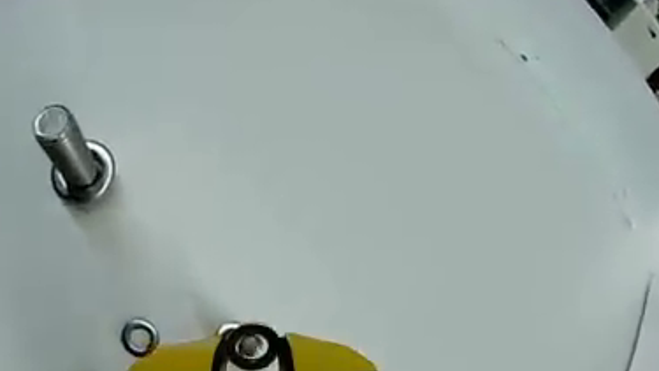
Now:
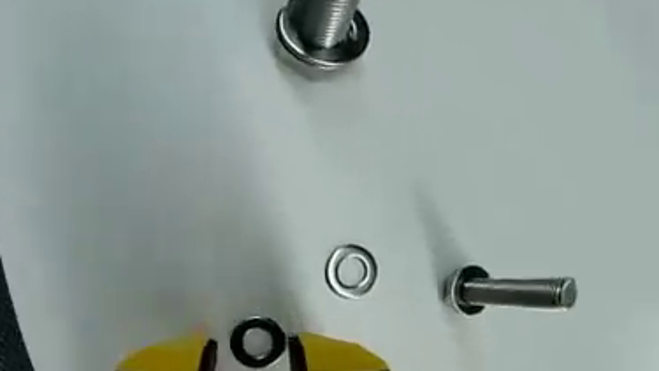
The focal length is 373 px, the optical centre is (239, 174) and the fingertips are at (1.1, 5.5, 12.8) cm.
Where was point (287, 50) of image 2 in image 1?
[61, 194]
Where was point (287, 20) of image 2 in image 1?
[57, 172]
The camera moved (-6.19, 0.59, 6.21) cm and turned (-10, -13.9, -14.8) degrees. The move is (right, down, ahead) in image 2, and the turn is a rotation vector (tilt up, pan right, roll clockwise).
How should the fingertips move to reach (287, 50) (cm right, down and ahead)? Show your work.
In image 1: (61, 194)
Lens distortion: too large to triangulate
Estimated depth ≈ 13.5 cm
Right of the camera ≈ 1.8 cm
Down from the camera ≈ -4.7 cm
Offset = (right, down, depth) - fingertips = (1.8, -4.7, 13.5) - (1.1, 5.5, 12.8) = (0.7, -10.2, 0.7) cm
Between the fingers? no
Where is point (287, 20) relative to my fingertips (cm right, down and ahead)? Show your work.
In image 1: (57, 172)
Lens distortion: too large to triangulate
Estimated depth ≈ 13.4 cm
Right of the camera ≈ 1.8 cm
Down from the camera ≈ -6.0 cm
Offset = (right, down, depth) - fingertips = (1.8, -6.0, 13.4) - (1.1, 5.5, 12.8) = (0.7, -11.5, 0.6) cm
Between the fingers? no
